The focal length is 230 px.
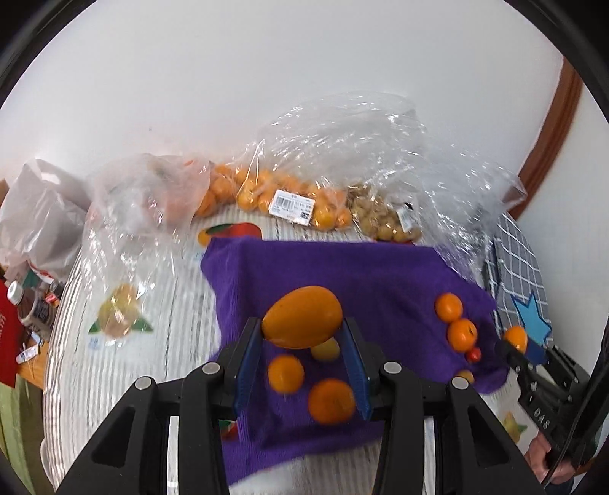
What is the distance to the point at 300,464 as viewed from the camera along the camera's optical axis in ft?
0.493

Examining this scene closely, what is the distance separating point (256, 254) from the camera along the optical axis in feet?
0.798

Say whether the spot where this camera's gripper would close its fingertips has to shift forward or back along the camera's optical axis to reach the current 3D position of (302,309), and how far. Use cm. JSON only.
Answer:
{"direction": "back", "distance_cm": 2.0}

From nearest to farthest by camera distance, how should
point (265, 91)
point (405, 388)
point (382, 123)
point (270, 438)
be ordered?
point (405, 388), point (270, 438), point (265, 91), point (382, 123)

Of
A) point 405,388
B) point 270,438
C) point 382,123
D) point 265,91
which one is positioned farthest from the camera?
point 382,123

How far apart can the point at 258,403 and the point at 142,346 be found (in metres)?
0.130

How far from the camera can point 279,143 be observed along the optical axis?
0.302 metres

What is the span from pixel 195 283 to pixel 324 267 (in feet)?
0.491

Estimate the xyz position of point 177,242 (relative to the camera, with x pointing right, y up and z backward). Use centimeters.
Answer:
(-14.6, 2.6, -25.2)

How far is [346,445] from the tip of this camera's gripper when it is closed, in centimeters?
11.3

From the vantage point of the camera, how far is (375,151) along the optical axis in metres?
0.315

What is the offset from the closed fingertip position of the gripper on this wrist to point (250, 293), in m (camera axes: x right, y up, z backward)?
(-0.049, 0.006, -0.096)

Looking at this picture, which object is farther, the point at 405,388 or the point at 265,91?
the point at 265,91

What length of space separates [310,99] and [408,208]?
0.220 meters

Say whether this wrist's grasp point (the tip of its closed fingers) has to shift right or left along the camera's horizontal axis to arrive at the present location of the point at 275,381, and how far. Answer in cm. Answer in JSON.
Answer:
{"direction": "left", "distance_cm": 2.1}

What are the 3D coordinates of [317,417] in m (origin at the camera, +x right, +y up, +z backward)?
(0.014, -0.125, -0.162)

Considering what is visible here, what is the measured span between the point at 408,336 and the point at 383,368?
0.659 ft

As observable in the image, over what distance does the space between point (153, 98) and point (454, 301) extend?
524 mm

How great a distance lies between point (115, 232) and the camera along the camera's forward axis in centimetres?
20.0

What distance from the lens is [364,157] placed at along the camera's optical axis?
0.322m

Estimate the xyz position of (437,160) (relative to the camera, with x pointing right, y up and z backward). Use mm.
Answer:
(198, 151, -275)

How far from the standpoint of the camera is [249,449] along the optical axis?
125 mm

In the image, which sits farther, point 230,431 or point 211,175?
point 211,175

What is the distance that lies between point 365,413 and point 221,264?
0.208m

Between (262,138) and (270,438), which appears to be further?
(262,138)

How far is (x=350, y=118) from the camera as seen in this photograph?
11.56 inches

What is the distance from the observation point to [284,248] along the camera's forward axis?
9.98 inches
